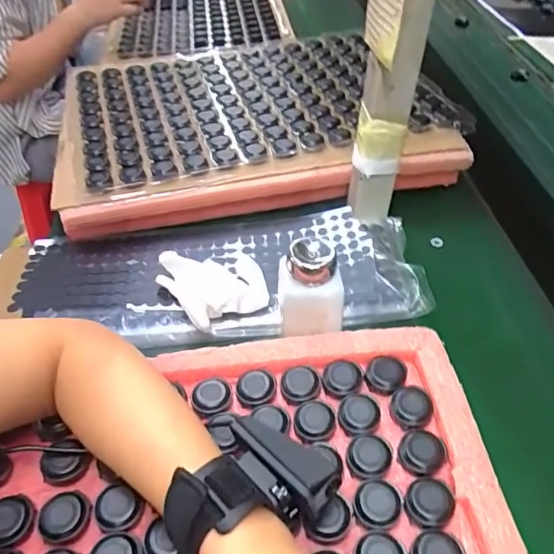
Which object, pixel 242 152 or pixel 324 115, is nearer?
pixel 242 152

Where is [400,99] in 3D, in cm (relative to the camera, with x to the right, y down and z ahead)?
(12.2, -17.4, 49.8)

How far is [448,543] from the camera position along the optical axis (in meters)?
0.293

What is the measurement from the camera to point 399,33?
0.416 metres

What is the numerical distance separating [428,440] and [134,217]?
41.3 cm

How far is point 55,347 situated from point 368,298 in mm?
298

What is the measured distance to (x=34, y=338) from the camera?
13.06 inches

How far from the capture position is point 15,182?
1240mm

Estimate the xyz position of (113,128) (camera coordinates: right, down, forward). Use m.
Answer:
(-0.219, -0.200, 0.681)

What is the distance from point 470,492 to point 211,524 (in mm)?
163

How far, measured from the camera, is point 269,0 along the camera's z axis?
1.181m

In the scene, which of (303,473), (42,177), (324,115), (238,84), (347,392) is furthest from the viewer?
(42,177)

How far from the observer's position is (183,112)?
71.3cm

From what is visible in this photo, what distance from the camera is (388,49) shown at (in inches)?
16.84

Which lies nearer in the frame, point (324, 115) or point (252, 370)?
point (252, 370)

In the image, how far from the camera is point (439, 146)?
64.7cm

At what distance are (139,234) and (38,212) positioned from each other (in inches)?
35.08

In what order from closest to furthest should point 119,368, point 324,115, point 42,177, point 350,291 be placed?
point 119,368 → point 350,291 → point 324,115 → point 42,177

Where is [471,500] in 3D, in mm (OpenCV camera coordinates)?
(118, 135, 307)

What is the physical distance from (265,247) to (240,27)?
865 mm

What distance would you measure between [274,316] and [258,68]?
0.473 m

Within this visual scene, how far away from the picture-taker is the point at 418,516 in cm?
30.5

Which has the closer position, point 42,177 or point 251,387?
point 251,387
